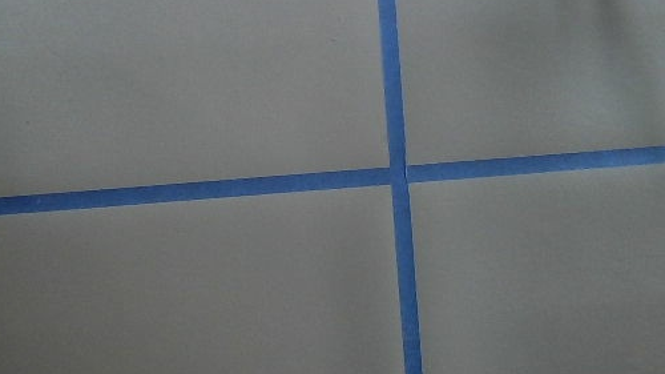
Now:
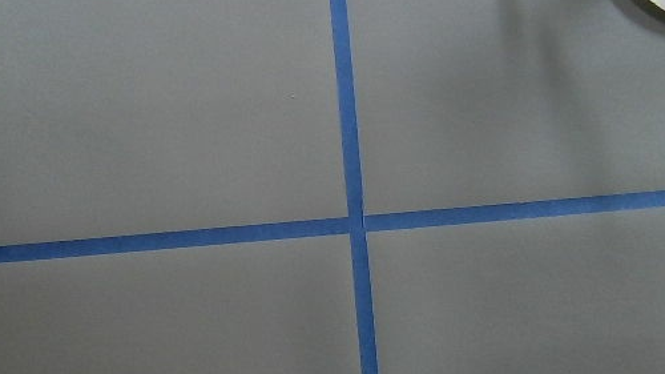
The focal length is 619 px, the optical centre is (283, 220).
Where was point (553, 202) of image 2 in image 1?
[606, 153]
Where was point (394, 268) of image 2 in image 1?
[437, 221]
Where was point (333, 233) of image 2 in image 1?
[374, 184]
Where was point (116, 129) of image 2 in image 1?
[146, 73]
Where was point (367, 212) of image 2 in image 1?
[410, 162]
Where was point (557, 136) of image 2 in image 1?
[611, 83]
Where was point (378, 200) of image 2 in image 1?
[422, 149]
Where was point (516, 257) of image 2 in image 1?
[566, 210]
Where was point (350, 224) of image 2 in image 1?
[392, 174]
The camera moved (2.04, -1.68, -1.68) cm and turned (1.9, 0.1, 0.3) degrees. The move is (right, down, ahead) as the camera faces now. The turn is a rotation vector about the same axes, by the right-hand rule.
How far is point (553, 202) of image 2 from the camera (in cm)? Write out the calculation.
Match in image 1: (606, 153)
Lens distortion: small
With the camera's turn undone = (606, 153) rotated by (-1.9, -0.1, -0.3) degrees = (603, 172)
Disparity in x = 603 − 553 = 50 px
Pixels from centre = 603 − 283 = 320 px
Depth = (focal length × move right − pixels from centre × move ahead) ÷ disparity = (619 × 2.04 − 320 × (-1.68)) ÷ 50 = (1262.76 − (-537.6)) ÷ 50 = 1800.36 ÷ 50 = 36.0 cm
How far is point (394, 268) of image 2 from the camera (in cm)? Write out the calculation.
Match in image 1: (437, 221)
Lens distortion: small
With the camera's turn undone = (437, 221) rotated by (-1.9, -0.1, -0.3) degrees = (436, 241)
Disparity in x = 436 − 394 = 42 px
Pixels from centre = 436 − 283 = 153 px
Depth = (focal length × move right − pixels from centre × move ahead) ÷ disparity = (619 × 2.04 − 153 × (-1.68)) ÷ 42 = (1262.76 − (-257.04)) ÷ 42 = 1519.8 ÷ 42 = 36.2 cm
